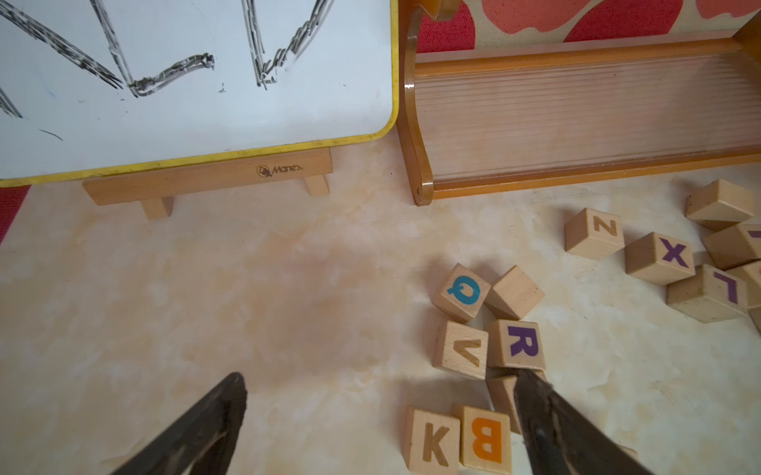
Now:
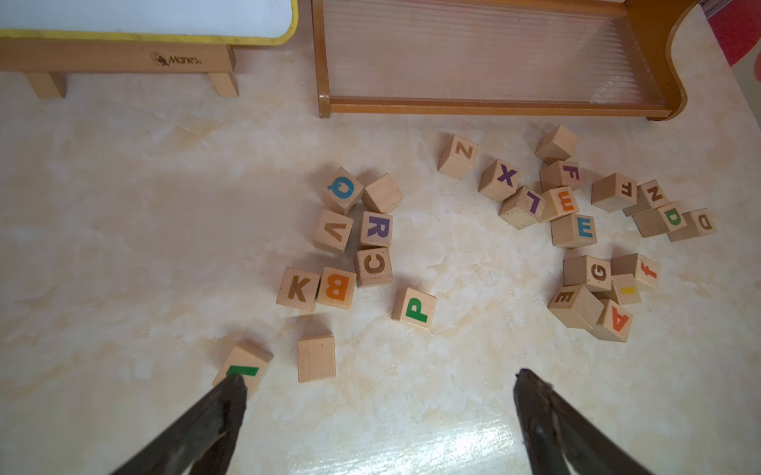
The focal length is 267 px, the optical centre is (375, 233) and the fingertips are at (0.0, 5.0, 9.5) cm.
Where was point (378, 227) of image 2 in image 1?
[523, 342]
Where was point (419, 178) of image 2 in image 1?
[544, 264]
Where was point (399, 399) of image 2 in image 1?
out of view
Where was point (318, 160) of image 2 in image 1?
[420, 254]
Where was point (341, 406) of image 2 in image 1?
out of view
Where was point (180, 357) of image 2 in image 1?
out of view
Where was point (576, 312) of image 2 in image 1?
out of view
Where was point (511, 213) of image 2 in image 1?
[693, 303]
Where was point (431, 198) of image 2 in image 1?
[567, 288]
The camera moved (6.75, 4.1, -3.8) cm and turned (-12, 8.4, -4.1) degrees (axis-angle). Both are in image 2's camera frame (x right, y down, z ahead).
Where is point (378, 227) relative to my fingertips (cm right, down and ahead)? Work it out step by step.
In image 1: (523, 342)
Lens distortion: small
With the camera's turn undone = (523, 342) rotated by (12, -8.4, 4.1) degrees = (463, 284)
Parallax in x = 463 - 378 = 85 px
Pixels from centre = 463 - 375 = 88 px
Depth = (focal length * move right - pixels from centre * move ahead) / parallax = (267 * 6.75 - 88 * (-3.8)) / 85 = (1802.25 - (-334.4)) / 85 = 2136.65 / 85 = 25.1 cm
Right of the camera = (x - centre x) * depth / focal length = (378 - 375) * 25.1 / 267 = 0.3 cm
Down from the camera = (y - centre y) * depth / focal length = (227 - 233) * 25.1 / 267 = -0.6 cm
Offset = (right, down, depth) - fingertips = (0.3, -0.6, 25.1) - (0.0, 5.0, 9.5) = (0.3, -5.6, 15.6) cm
Between the fingers? no
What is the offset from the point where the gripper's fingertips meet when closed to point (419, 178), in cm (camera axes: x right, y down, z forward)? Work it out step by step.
In image 1: (544, 264)
Lens distortion: small
With the camera's turn undone = (544, 264) rotated by (12, -8.4, 4.1) degrees = (492, 217)
Parallax in x = 492 - 419 = 73 px
Pixels from centre = 492 - 375 = 117 px
Depth = (focal length * move right - pixels from centre * move ahead) / parallax = (267 * 6.75 - 117 * (-3.8)) / 73 = (1802.25 - (-444.6)) / 73 = 2246.85 / 73 = 30.8 cm
Right of the camera ≈ 5.1 cm
Down from the camera ≈ -5.9 cm
Offset = (right, down, depth) - fingertips = (5.1, -5.9, 30.8) - (0.0, 5.0, 9.5) = (5.1, -10.9, 21.3) cm
Between the fingers? no
